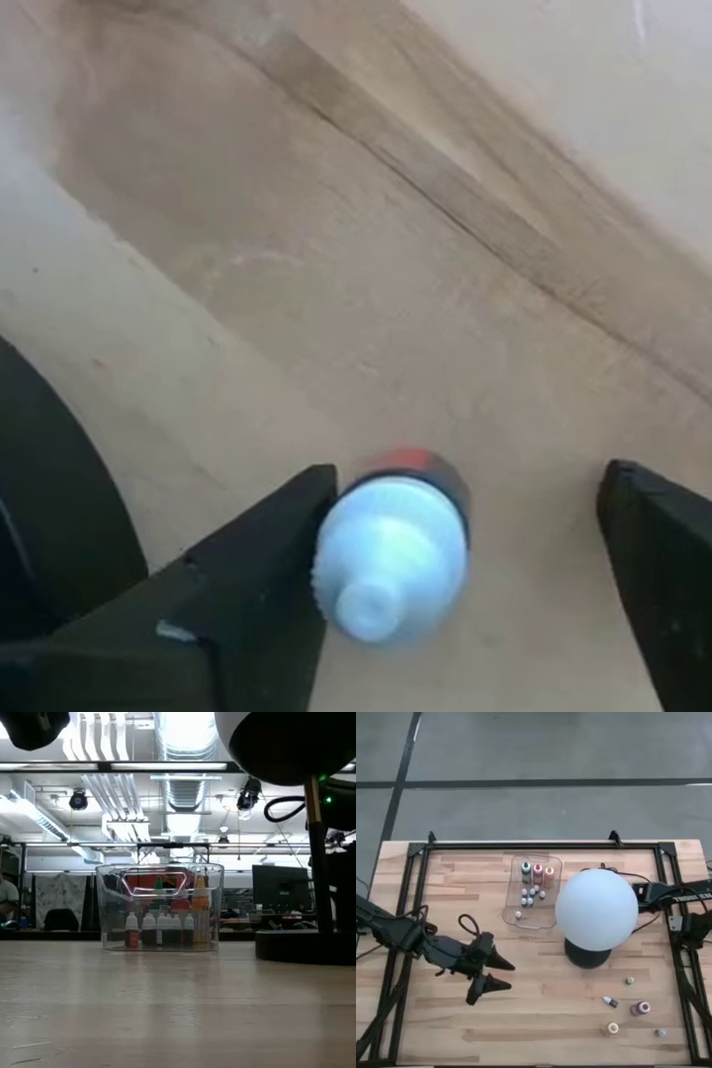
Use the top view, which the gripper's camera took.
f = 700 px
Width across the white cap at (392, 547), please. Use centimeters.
I'd estimate 1.6 cm.
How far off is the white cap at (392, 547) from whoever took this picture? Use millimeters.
73 mm from the camera.
